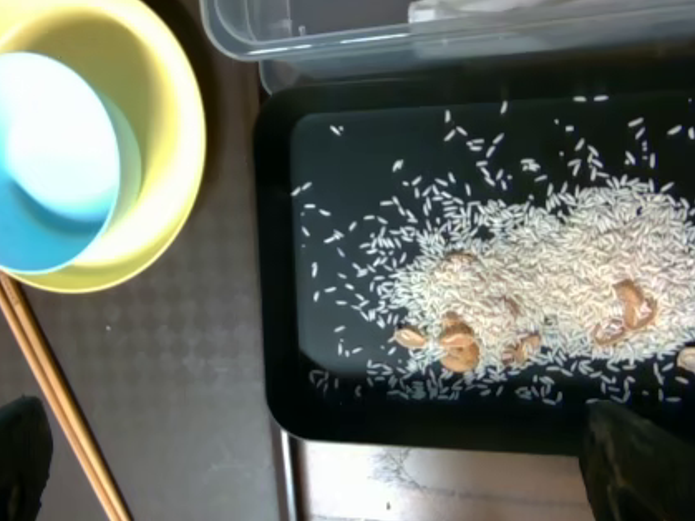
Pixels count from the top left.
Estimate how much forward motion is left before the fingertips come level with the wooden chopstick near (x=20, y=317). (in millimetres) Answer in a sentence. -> Depth-wise, along the approach, the wooden chopstick near (x=20, y=317) lies in front of the fingers by 233 mm.
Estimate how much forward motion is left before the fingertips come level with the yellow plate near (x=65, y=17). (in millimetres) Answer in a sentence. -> Depth-wise, along the approach, the yellow plate near (x=65, y=17) lies in front of the fingers by 276 mm.
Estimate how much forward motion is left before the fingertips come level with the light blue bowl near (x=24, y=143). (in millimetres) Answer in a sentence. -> Depth-wise, along the approach, the light blue bowl near (x=24, y=143) lies in front of the fingers by 268 mm.
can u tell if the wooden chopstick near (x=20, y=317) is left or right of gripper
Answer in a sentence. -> Relative to my fingers, the wooden chopstick near (x=20, y=317) is on my left.
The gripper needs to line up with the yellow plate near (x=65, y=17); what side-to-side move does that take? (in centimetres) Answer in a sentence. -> Lining my fingers up with the yellow plate near (x=65, y=17) takes a sideways move of 14.7 cm to the left.
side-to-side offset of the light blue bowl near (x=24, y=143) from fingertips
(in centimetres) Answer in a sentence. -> The left/right gap between the gripper fingers and the light blue bowl near (x=24, y=143) measures 18.5 cm to the left.
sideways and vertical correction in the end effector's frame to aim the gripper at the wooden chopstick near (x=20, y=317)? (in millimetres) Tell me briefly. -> Go 193 mm to the left and 118 mm down.
